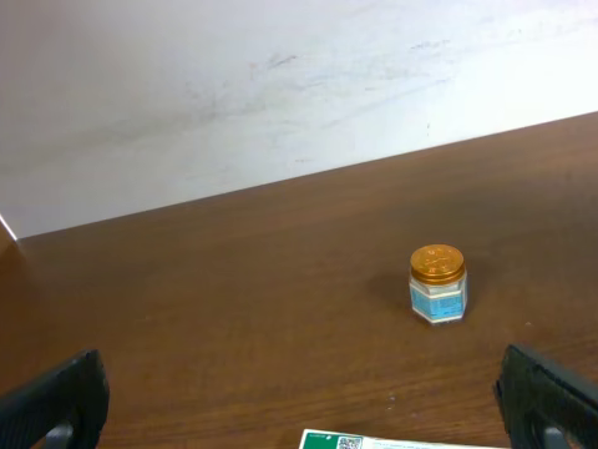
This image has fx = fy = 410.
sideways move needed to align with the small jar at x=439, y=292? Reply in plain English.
3.9 in to the right or so.
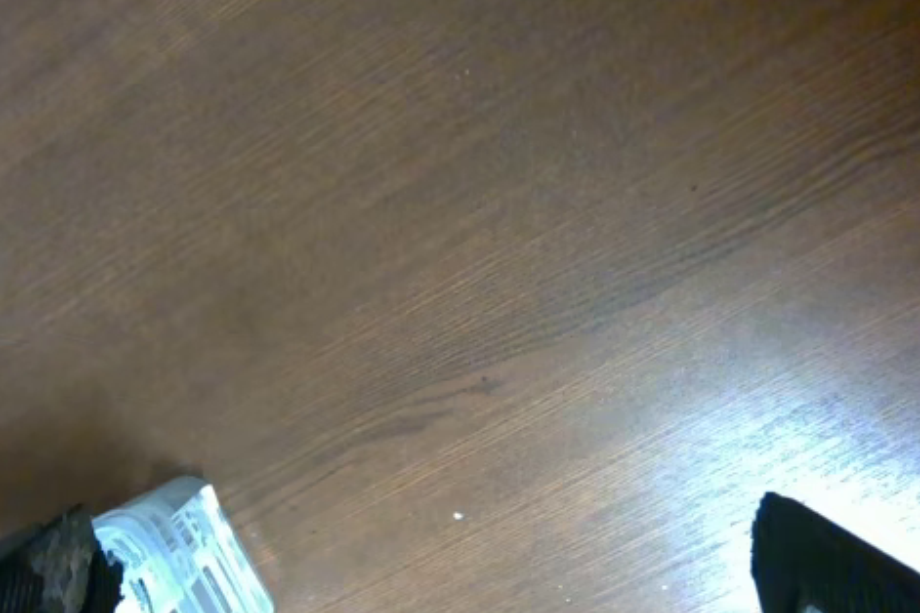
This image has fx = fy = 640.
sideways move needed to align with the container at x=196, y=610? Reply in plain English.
4.1 in to the left or so.
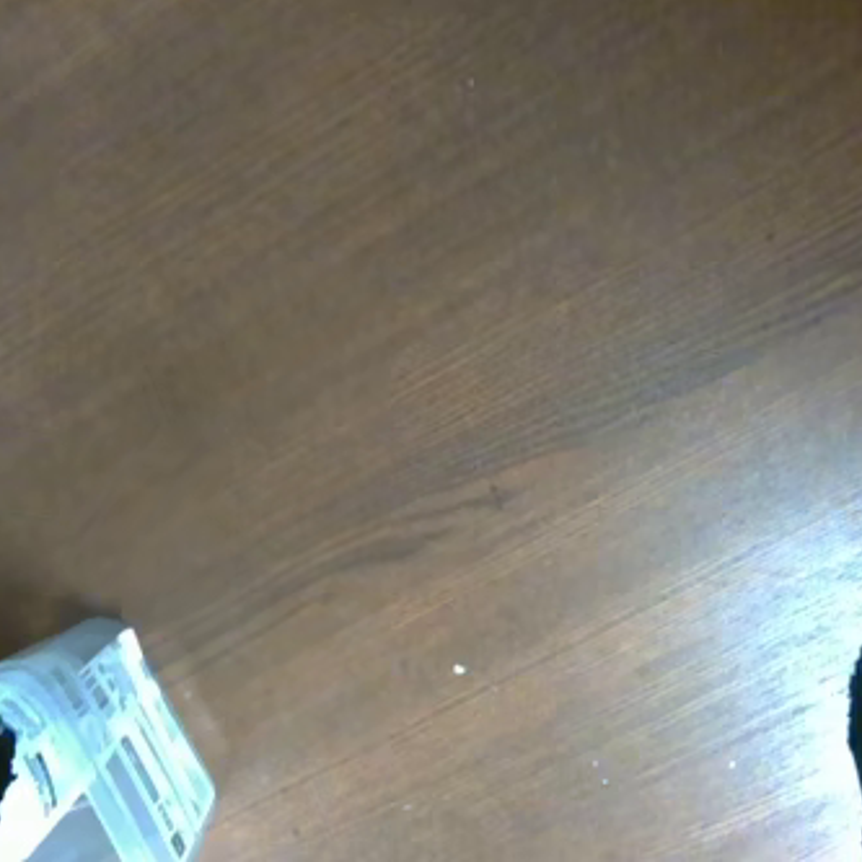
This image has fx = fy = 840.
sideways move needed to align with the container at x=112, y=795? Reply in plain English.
4.1 in to the left or so.
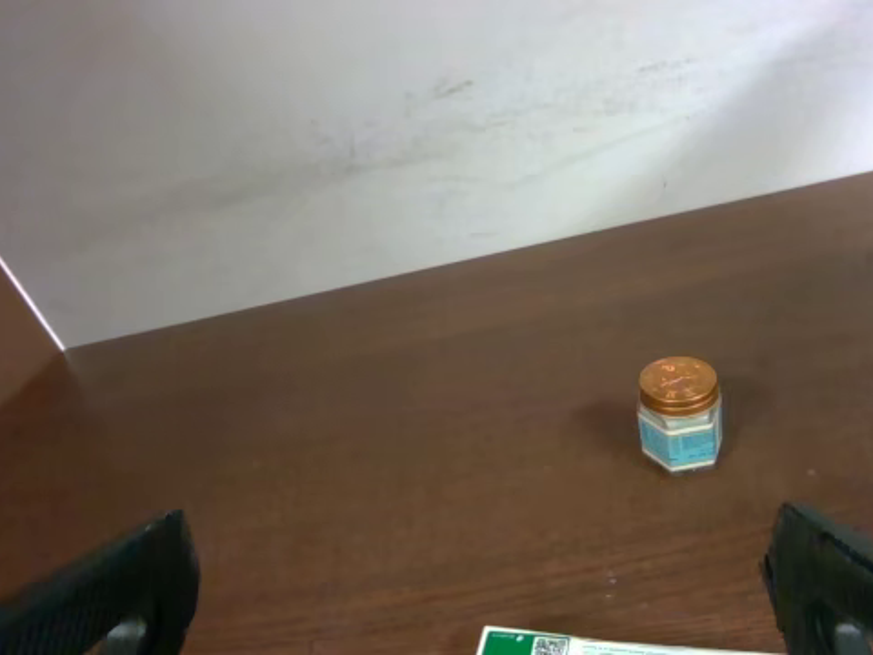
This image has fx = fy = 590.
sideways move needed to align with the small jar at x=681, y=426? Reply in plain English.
3.9 in to the right or so.
